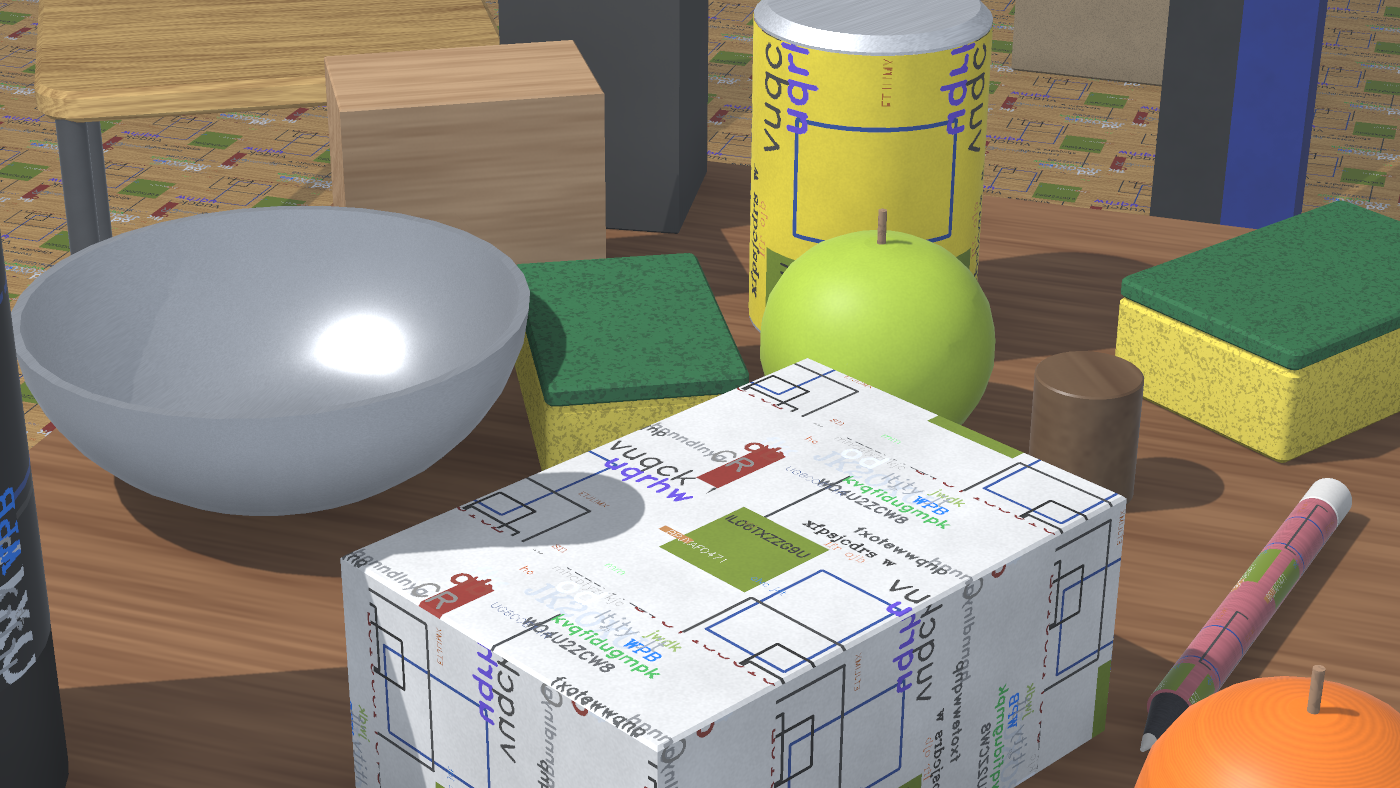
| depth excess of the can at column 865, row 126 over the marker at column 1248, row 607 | 0.111 metres. |
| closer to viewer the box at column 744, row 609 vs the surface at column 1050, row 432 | The box at column 744, row 609. |
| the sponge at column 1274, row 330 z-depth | 0.725 metres. |
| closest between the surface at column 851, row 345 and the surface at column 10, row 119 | The surface at column 851, row 345. |
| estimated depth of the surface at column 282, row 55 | 2.330 metres. |
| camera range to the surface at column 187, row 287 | 0.760 metres. |
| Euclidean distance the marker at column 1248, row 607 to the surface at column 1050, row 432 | 0.085 metres. |
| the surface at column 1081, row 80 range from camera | 3.670 metres. |
